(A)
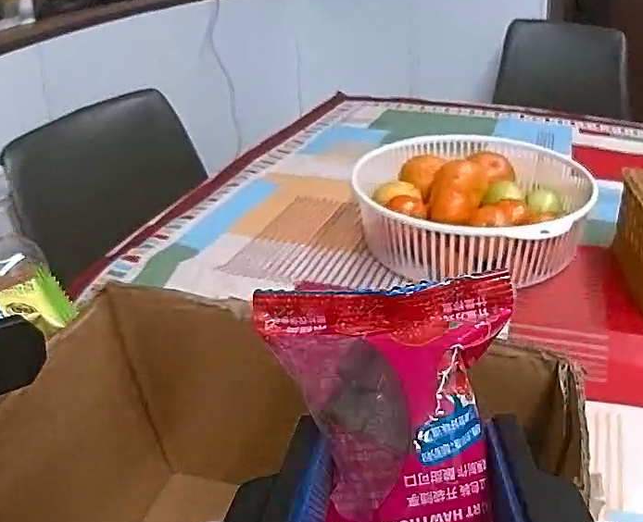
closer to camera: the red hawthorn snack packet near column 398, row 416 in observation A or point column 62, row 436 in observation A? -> The red hawthorn snack packet near column 398, row 416 in observation A is closest.
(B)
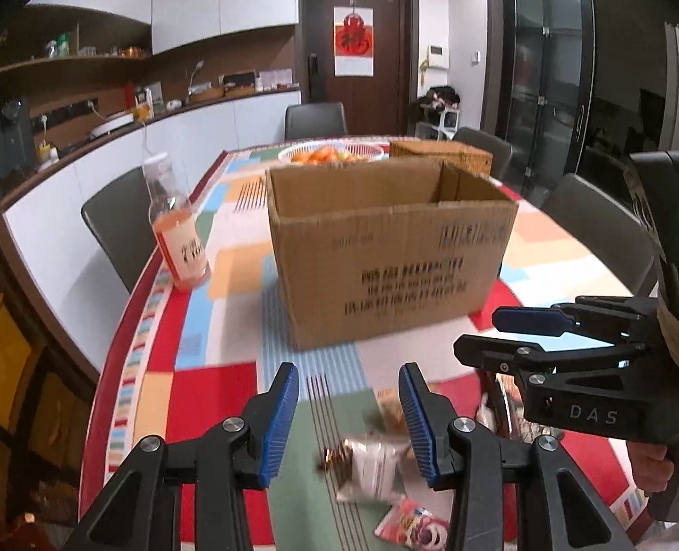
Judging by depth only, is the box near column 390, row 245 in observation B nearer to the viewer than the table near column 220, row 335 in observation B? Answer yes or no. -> yes
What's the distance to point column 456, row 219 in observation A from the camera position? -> Looks like 0.505 m.
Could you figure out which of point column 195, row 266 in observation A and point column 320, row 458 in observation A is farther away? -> My answer is point column 195, row 266 in observation A.
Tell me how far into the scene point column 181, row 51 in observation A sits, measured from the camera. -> Depth: 1.418 m.
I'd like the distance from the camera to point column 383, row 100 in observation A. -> Close to 1.147 m.
